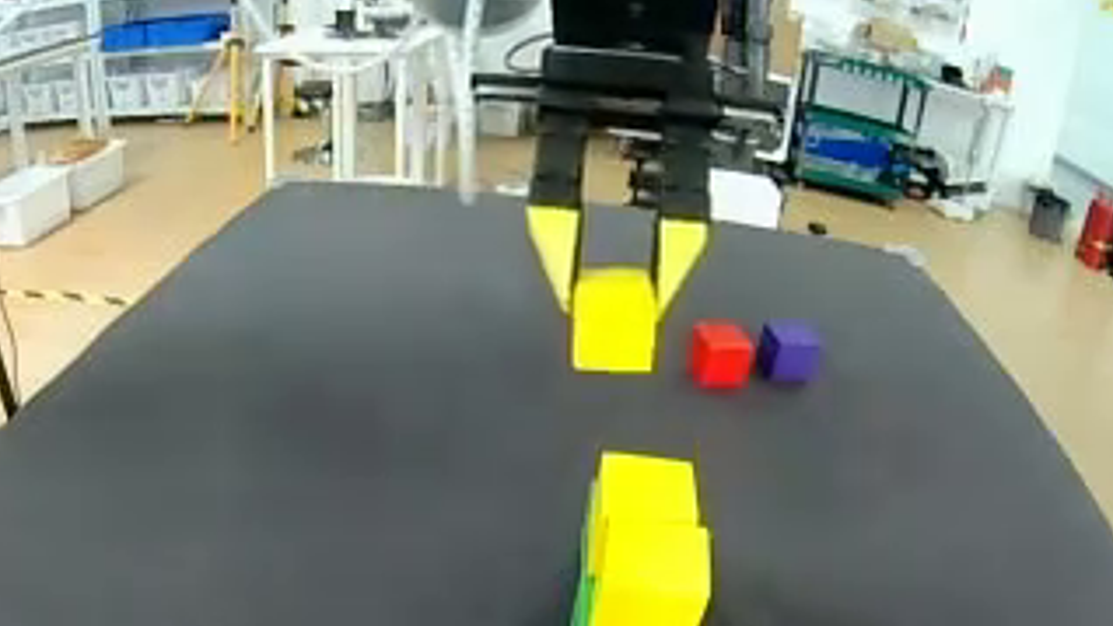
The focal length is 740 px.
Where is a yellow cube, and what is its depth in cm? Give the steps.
Pixel: (610, 323)
Edge pixels: (614, 267), (614, 372)
Size in pixels = 372 - 267 = 105 px
Real size ≈ 4.1 cm
Distance from the camera = focal length · real size / size in pixels = 740 · 4.1 / 105 = 28.9 cm
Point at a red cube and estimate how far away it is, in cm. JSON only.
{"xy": [719, 344], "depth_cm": 44.0}
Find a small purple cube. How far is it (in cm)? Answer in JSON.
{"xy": [789, 351], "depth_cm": 45.0}
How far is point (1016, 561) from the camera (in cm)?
32.4
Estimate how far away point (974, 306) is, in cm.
255.9
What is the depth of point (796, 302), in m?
0.567
